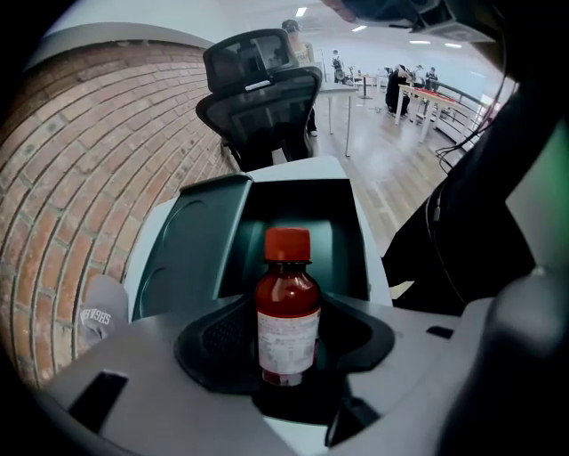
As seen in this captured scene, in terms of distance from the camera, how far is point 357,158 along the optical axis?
1224 mm

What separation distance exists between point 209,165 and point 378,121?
2.614 m

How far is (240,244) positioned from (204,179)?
73.2cm

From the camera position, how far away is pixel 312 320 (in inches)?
2.82

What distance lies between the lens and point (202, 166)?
2.171ft

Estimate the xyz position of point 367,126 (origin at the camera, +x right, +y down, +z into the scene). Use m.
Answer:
(1.260, -1.540, 1.556)

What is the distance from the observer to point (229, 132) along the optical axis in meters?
0.513

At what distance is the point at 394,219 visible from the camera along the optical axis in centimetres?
82.6

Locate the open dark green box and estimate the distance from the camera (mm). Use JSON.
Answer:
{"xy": [343, 236], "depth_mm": 168}

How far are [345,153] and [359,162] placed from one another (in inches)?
8.58

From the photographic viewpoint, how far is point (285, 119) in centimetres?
52.0

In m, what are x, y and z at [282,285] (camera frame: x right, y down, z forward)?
(-0.001, 0.033, 0.074)

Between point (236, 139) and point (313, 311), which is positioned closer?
point (313, 311)

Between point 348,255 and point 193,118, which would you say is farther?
point 193,118

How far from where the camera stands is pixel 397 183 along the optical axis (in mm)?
964

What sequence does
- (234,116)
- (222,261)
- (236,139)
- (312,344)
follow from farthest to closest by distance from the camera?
(236,139) > (234,116) > (222,261) > (312,344)

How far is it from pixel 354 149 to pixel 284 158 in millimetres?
1142

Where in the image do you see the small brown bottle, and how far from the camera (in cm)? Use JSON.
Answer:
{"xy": [288, 308], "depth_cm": 6.9}

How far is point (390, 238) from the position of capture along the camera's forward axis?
2.541ft
